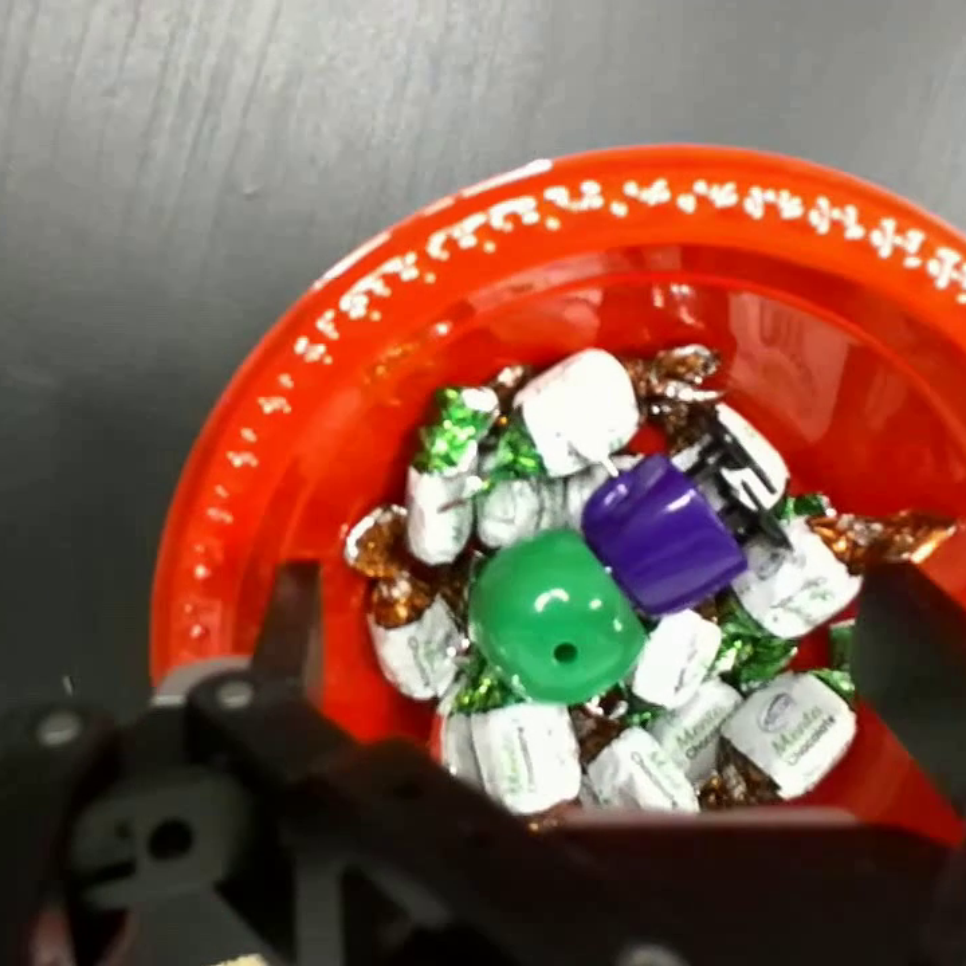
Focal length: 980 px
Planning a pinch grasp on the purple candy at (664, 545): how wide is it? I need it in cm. 2.1 centimetres.
